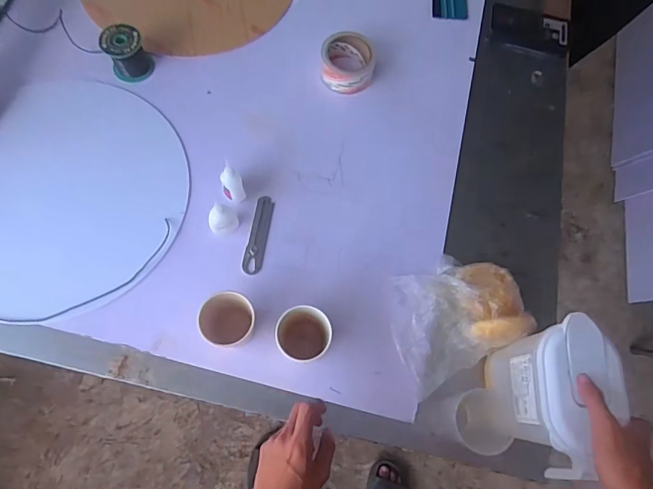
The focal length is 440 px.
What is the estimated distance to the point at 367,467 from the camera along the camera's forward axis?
1.277 meters

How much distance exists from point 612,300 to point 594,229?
0.272 meters

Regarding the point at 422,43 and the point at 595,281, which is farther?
the point at 595,281

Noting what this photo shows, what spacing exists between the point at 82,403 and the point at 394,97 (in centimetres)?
122.6

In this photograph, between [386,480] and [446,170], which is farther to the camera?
[386,480]

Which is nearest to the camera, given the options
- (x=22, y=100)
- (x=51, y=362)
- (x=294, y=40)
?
(x=51, y=362)

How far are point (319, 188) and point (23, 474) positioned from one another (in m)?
1.243

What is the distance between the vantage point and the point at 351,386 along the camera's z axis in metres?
0.645

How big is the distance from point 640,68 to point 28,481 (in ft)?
9.018

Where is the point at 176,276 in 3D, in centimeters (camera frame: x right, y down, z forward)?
(-23.4, 4.9, 68.3)

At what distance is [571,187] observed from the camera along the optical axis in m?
1.678

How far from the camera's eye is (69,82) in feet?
2.469

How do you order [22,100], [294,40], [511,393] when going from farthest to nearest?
1. [294,40]
2. [22,100]
3. [511,393]

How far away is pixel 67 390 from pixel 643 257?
6.569 feet

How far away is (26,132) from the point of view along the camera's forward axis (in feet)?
2.432

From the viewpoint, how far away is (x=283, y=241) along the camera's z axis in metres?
0.711

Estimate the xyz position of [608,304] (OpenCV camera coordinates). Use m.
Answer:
(0.975, 0.206, 1.520)

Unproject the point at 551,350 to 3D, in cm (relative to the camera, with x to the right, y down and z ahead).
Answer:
(25.3, 11.9, 49.5)

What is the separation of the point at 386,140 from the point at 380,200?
12.3 cm

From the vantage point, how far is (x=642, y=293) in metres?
1.591

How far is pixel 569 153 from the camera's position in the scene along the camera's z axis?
167.1cm

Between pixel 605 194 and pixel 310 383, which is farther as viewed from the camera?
pixel 605 194

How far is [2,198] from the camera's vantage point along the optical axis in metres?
0.726
